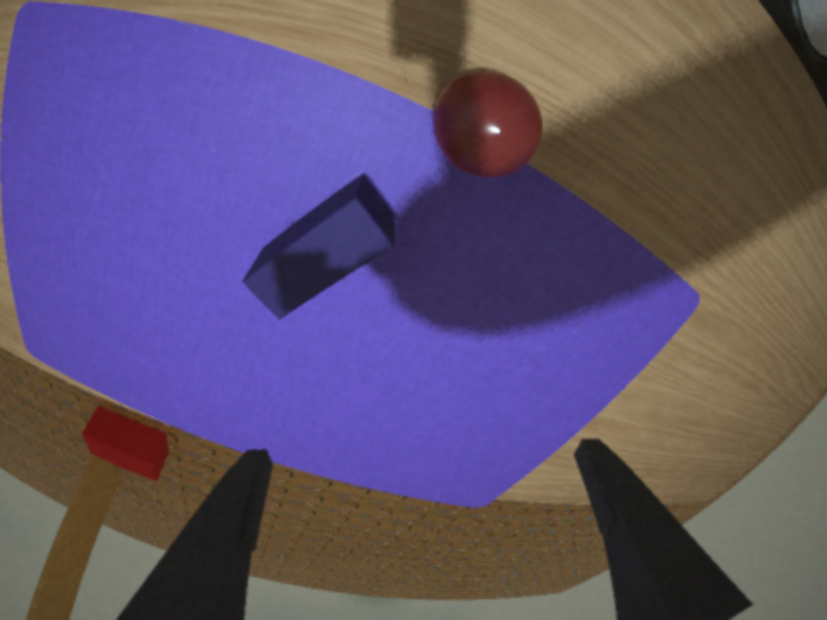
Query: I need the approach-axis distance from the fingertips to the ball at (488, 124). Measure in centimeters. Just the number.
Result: 10.8
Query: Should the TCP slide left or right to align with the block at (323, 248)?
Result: left
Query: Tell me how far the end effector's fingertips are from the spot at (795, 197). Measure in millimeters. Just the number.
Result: 411
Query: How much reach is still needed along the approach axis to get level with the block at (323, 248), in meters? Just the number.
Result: 0.118
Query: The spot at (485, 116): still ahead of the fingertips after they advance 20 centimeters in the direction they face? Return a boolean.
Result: False
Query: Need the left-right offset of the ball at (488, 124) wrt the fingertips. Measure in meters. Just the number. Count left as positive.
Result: -0.032
